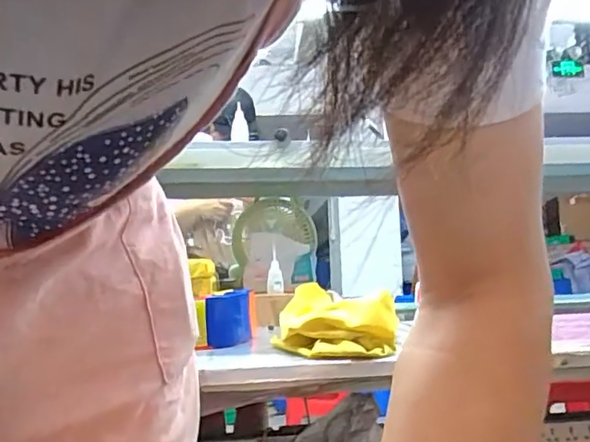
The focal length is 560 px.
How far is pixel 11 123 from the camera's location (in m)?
0.18

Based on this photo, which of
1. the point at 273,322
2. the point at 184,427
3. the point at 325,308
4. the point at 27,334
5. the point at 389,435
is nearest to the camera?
the point at 389,435

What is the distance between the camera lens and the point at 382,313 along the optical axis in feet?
2.05

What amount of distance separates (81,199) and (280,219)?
97.8 centimetres

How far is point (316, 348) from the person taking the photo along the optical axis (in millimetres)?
602

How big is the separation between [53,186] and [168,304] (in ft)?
0.68

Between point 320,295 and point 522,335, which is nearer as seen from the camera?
point 522,335

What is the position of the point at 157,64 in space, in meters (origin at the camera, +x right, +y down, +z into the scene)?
(-0.047, -0.053, 0.189)

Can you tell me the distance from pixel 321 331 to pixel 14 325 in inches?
13.98

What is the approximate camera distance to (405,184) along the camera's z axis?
0.27 metres

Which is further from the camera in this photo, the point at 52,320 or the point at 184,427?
the point at 184,427

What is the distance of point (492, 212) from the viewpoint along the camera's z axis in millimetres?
252

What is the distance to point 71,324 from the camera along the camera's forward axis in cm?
35.9

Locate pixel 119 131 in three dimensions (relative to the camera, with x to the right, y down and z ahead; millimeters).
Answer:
(-63, -32, 201)

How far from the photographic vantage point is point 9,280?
0.33 m

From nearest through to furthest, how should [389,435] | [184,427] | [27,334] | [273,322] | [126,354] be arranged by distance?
[389,435]
[27,334]
[126,354]
[184,427]
[273,322]

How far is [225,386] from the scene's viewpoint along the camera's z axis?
0.60 metres

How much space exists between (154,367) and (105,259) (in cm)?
8.4

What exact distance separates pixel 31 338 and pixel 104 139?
7.71 inches

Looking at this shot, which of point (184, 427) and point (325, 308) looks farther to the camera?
point (325, 308)

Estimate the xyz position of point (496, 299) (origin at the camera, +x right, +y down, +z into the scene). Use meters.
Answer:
(0.094, 0.037, 0.260)

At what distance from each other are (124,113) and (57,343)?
213 millimetres

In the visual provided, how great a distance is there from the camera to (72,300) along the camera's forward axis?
362 millimetres
